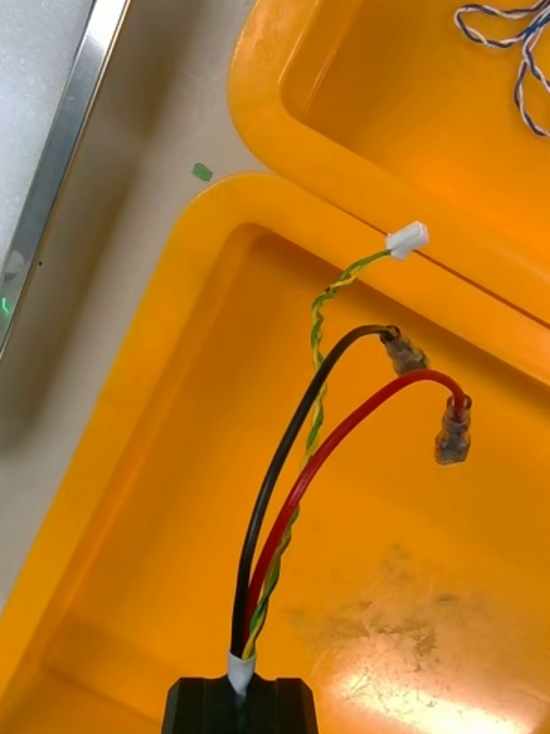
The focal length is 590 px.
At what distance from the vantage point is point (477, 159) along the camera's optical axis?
234mm

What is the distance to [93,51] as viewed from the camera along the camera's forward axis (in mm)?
205

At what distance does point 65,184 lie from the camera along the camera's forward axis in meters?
0.218

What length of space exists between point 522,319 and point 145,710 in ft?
0.935

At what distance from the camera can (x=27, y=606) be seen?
0.225 metres

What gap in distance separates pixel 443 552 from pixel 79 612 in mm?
189

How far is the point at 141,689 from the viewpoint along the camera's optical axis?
0.310 meters

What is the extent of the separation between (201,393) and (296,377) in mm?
44

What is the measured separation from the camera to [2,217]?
0.805ft

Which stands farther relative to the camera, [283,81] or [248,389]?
[248,389]

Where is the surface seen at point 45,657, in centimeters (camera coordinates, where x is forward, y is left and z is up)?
(30.7, 12.6, -16.0)

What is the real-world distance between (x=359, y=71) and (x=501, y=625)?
25.5 centimetres

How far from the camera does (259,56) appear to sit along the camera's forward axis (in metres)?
0.171

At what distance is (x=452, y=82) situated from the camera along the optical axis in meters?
0.228

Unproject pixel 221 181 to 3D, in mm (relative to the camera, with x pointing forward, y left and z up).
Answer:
(180, 16, 55)

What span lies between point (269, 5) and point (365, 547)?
0.723 feet

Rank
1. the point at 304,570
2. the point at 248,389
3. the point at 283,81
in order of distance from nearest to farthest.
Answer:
1. the point at 283,81
2. the point at 248,389
3. the point at 304,570

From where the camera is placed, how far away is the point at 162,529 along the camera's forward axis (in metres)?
0.284

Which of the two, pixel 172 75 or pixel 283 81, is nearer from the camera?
pixel 283 81

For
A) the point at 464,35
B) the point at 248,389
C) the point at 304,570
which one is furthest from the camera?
the point at 304,570

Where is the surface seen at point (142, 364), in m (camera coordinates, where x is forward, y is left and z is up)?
(0.196, 0.044, 0.001)

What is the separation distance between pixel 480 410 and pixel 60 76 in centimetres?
21.7

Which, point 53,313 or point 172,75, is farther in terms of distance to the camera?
point 53,313
